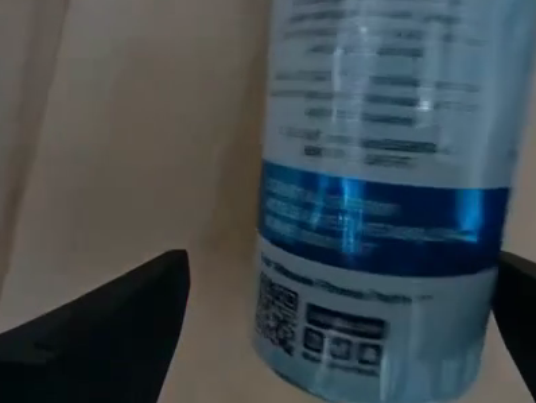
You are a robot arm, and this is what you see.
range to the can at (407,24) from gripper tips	6.1 cm
